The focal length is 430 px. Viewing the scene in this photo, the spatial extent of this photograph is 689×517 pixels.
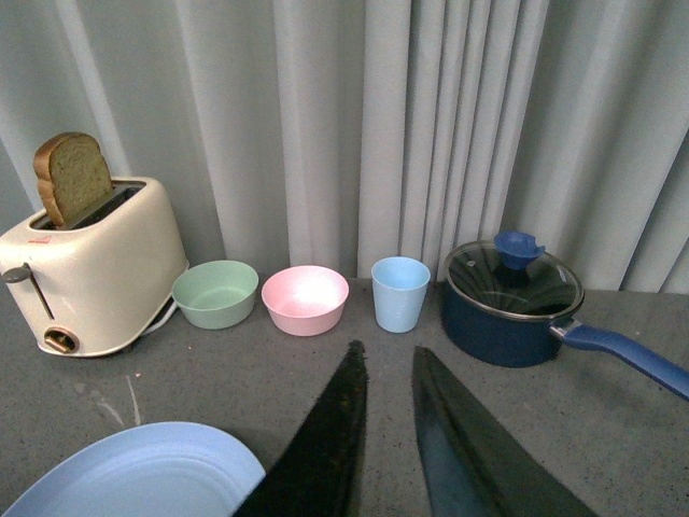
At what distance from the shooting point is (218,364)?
520mm

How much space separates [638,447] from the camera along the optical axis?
42.3cm

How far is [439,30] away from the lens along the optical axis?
1.529 ft

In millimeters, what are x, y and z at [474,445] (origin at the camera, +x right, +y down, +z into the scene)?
(20, 29, 67)

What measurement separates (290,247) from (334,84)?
251 mm

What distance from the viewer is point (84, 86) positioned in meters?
0.550

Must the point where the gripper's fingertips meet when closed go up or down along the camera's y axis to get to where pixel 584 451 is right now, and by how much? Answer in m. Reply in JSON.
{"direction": "down", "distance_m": 0.164}

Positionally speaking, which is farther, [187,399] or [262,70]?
[262,70]

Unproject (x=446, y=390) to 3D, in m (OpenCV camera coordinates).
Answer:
(0.019, 0.024, 0.081)

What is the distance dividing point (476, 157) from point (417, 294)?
19.4cm

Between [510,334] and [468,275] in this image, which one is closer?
[510,334]

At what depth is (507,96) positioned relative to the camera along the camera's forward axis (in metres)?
0.512

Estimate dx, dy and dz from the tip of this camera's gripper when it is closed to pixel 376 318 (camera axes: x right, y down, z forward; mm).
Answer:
(34, 51, 478)

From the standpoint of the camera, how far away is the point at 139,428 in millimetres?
398

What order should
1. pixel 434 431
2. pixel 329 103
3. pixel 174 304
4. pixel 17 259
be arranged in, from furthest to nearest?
1. pixel 174 304
2. pixel 329 103
3. pixel 17 259
4. pixel 434 431

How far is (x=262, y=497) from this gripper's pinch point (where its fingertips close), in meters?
0.047

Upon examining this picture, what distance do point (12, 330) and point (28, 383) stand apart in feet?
0.401

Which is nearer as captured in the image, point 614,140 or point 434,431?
point 434,431

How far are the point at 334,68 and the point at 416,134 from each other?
0.418ft

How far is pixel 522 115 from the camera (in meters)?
0.522

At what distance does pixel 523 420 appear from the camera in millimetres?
452

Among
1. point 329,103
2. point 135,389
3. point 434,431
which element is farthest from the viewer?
point 329,103

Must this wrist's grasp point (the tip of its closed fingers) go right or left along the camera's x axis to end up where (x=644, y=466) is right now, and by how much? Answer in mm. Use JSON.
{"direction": "right", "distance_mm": 278}

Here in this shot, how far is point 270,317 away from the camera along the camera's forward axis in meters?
0.570

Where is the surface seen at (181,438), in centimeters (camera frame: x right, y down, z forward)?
(-15.4, 16.5, 40.1)

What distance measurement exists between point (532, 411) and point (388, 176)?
33.1 cm

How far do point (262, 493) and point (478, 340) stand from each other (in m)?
0.489
